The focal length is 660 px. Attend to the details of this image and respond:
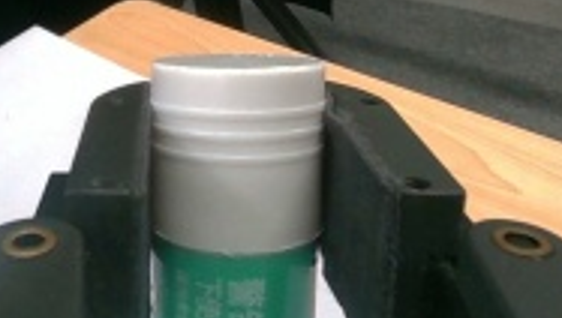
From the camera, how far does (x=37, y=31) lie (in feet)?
1.655

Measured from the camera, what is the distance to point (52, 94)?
1.434 feet

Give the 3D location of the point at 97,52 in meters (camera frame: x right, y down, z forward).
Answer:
(-0.145, -0.084, 0.499)

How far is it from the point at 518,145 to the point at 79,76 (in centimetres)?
28.5

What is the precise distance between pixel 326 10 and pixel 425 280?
1503 millimetres

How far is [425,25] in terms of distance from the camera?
5.285 feet

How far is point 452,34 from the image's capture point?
1573mm

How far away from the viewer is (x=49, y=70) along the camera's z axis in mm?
461

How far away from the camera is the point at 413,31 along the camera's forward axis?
5.240 feet

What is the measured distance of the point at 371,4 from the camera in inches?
67.19

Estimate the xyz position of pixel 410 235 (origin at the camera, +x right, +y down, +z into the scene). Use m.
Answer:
(0.013, 0.008, 0.074)

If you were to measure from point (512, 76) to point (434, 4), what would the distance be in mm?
332

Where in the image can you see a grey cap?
(235, 169)

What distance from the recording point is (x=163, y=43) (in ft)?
1.639

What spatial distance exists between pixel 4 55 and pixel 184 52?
0.470ft
